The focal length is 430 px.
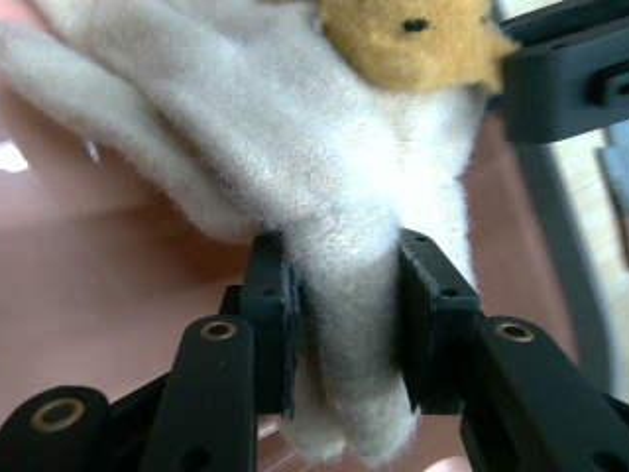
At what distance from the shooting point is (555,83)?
10.5cm

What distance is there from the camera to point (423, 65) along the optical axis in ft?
0.30

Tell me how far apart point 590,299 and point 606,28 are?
0.280ft

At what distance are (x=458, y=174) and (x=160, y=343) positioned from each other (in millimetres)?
114

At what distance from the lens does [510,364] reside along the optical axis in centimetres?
6.2

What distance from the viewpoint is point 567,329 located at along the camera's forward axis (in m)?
0.15

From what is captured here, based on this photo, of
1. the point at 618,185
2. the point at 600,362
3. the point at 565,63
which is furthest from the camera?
the point at 618,185

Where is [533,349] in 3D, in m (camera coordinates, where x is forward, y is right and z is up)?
(0.066, 0.034, -0.017)

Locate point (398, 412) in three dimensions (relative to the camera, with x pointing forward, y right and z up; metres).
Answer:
(0.093, 0.018, -0.038)

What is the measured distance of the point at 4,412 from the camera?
123 millimetres

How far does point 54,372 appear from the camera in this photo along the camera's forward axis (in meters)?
0.13

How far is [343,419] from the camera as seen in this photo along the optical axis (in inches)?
3.61

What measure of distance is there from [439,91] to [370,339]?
2.27 inches

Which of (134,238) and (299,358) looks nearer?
(299,358)

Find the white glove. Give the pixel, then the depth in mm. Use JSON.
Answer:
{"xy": [299, 168], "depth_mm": 86}

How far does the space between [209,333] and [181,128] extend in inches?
1.93

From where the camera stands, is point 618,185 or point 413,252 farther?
point 618,185

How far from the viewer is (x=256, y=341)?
0.07 meters
